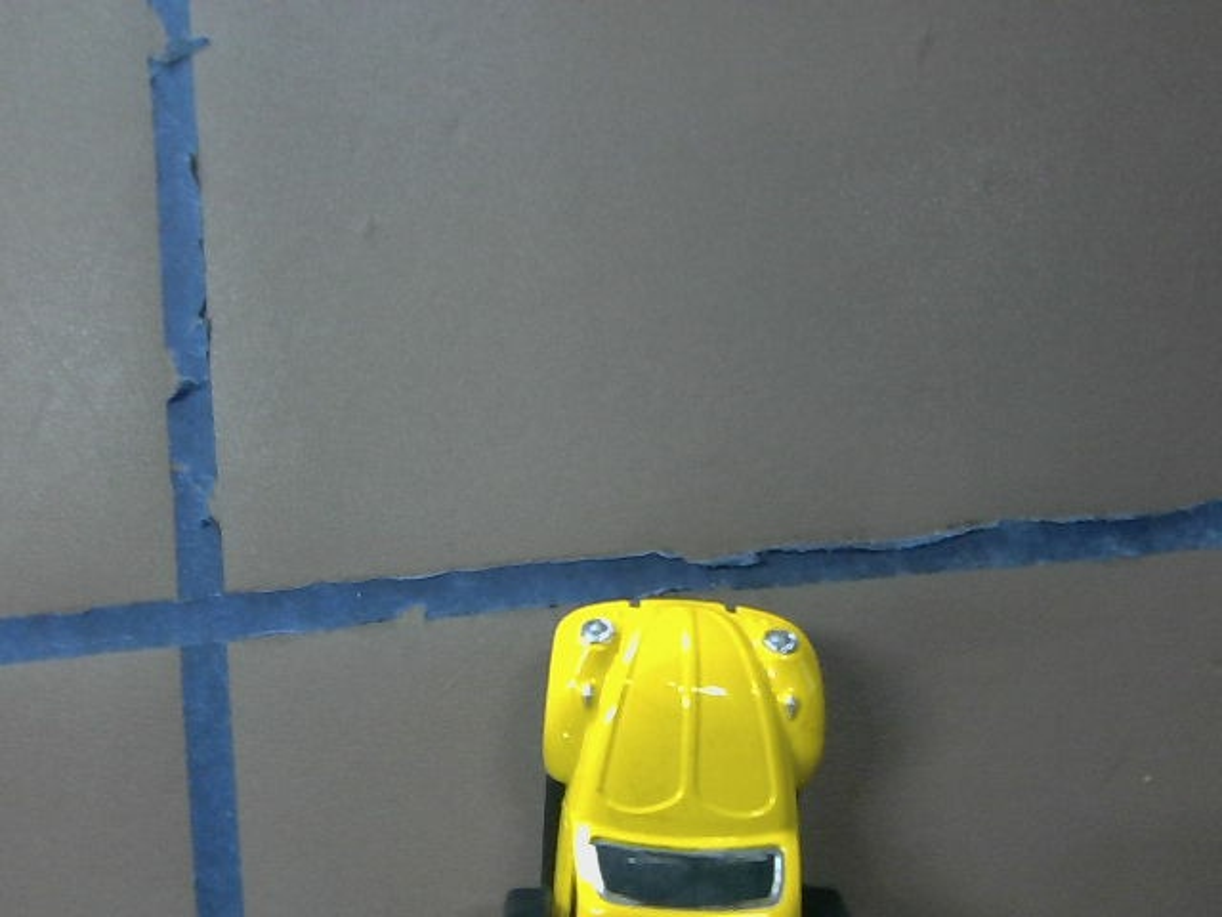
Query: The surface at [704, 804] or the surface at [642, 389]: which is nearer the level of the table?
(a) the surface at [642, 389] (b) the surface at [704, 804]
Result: a
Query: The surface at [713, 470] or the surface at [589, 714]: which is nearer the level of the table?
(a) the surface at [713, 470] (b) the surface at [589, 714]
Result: a
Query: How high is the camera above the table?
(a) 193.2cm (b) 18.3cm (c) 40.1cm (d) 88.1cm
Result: b
